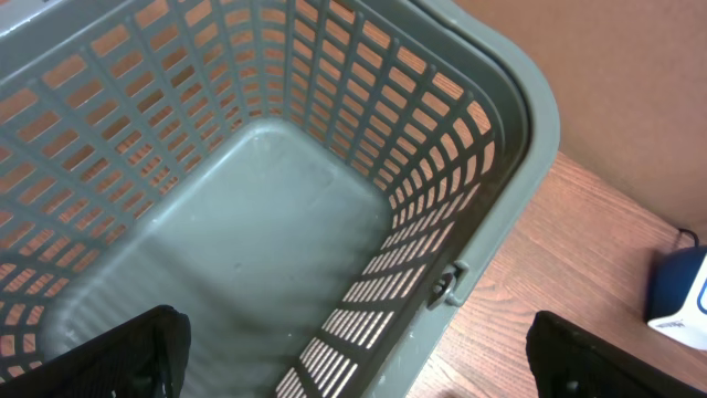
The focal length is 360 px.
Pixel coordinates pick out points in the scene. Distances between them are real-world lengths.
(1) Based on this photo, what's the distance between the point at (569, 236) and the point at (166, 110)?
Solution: About 55.6 cm.
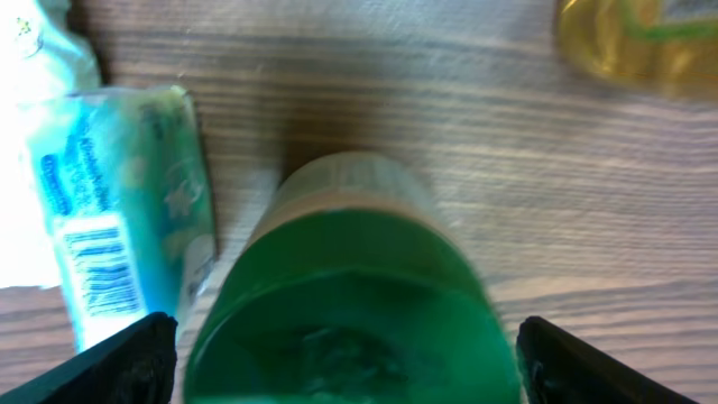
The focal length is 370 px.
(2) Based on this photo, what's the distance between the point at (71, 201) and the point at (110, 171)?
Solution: About 1.2 cm.
